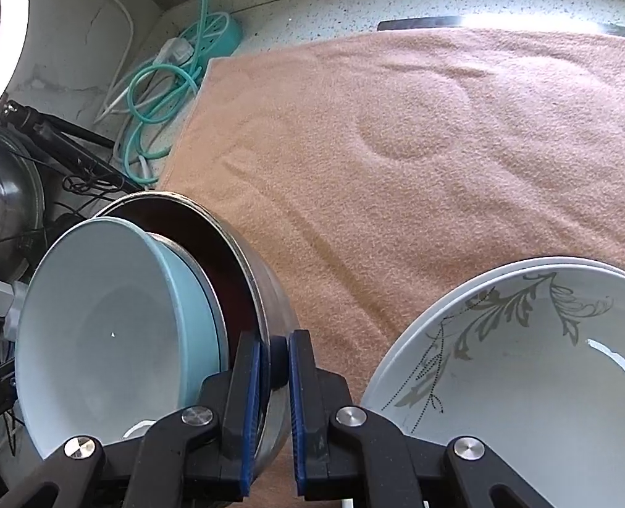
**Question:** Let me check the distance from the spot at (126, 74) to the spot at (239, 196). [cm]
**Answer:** 37.8 centimetres

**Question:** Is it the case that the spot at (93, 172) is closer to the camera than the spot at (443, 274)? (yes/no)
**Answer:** No

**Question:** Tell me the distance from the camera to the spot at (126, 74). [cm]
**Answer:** 49.5 centimetres

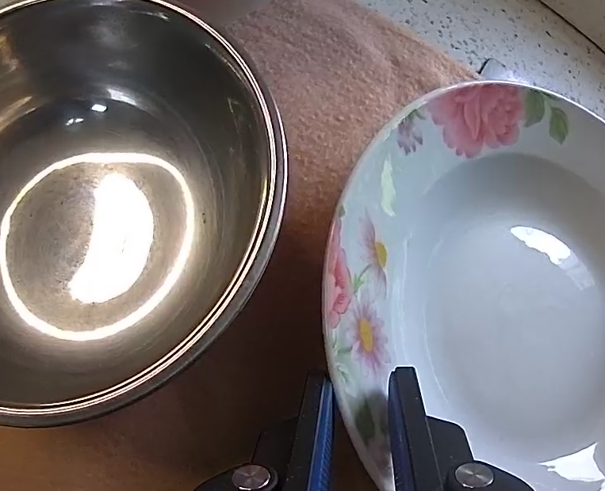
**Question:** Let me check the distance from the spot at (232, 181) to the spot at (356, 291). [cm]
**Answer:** 4.5 centimetres

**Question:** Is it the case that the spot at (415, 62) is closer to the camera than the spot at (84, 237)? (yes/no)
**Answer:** No

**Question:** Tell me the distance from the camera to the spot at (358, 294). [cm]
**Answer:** 13.3 centimetres

